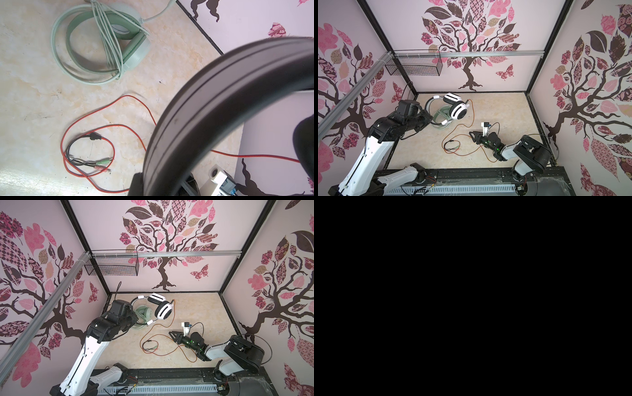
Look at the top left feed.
the spot at pixel (x=23, y=150) distance from viewpoint: 29.1 centimeters
the spot at pixel (x=186, y=72) depth from viewpoint: 58.8 centimeters
the spot at pixel (x=41, y=48) depth (from camera): 31.4 centimeters
farther one between the spot at pixel (x=15, y=46) and the spot at pixel (x=96, y=33): the spot at pixel (x=96, y=33)
